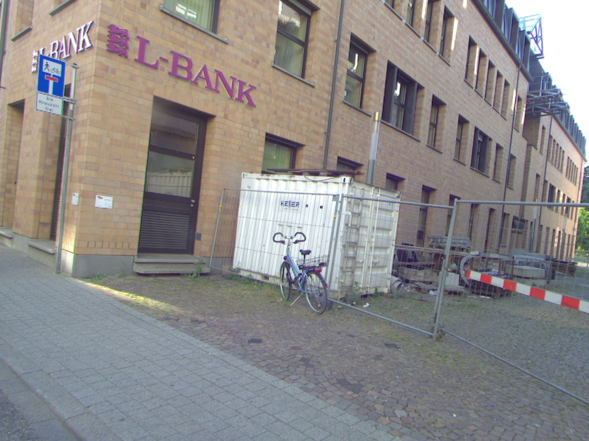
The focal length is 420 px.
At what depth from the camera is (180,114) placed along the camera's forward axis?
964 centimetres

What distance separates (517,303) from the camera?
33.4 feet

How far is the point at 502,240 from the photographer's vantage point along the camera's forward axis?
27370mm

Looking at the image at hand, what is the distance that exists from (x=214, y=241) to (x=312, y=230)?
2.79 metres

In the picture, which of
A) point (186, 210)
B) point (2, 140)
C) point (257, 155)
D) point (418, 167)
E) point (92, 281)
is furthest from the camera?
point (418, 167)

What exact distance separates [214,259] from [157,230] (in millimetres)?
1442

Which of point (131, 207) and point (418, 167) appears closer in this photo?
point (131, 207)

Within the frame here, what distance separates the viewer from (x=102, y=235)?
828cm

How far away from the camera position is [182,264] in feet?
31.2

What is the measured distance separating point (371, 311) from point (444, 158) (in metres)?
13.2

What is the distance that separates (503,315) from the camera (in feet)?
27.4

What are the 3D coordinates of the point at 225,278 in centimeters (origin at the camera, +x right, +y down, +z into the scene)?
(-155, 126, 969)

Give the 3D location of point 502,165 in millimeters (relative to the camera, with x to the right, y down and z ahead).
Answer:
(13022, -3301, 25095)

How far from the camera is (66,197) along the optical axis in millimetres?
8394

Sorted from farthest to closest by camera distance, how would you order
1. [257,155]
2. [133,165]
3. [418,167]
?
[418,167]
[257,155]
[133,165]

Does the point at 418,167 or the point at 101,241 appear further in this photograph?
the point at 418,167

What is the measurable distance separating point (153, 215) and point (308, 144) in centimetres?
478

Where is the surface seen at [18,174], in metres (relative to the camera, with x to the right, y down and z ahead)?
(-7.48, -1.20, 12.23)

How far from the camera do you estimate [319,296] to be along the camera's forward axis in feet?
22.4

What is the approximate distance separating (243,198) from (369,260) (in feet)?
10.5

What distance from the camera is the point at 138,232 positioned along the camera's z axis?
28.8 ft

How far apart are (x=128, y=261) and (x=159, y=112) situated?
10.2 feet
